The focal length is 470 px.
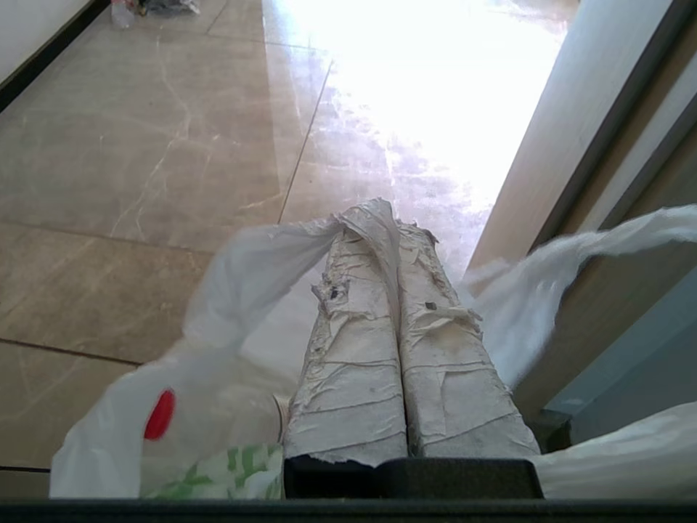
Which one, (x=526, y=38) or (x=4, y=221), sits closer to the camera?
(x=4, y=221)

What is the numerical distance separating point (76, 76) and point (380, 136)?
2.762 ft

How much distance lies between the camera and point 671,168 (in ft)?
1.083

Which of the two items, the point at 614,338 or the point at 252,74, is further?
the point at 252,74

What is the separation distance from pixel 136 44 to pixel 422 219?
1.023m

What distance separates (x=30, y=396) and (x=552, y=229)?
79.2 centimetres

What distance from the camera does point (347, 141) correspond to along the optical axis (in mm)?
1164

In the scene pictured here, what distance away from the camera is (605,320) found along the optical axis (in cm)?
47.4

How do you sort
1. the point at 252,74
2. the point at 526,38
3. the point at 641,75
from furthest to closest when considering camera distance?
the point at 526,38
the point at 252,74
the point at 641,75

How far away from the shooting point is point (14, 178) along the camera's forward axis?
1019mm

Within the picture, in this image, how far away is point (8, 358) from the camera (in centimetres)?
76.7

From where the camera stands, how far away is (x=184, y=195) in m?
1.020

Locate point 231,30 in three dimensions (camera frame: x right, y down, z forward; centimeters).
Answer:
(-36.6, -72.0, 146.1)

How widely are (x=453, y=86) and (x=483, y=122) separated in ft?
0.567

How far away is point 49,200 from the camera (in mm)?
987

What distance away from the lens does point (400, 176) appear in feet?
3.607

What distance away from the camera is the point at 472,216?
103.3 centimetres

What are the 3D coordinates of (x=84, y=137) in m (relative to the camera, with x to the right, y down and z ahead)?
(-0.631, -0.296, 1.116)

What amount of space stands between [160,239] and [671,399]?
0.867 meters

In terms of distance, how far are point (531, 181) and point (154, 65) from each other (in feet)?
3.864

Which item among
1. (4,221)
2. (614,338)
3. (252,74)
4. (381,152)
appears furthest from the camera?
(252,74)

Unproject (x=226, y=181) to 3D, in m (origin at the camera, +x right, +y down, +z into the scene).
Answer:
(-0.272, -0.177, 1.051)

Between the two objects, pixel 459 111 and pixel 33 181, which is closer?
pixel 33 181
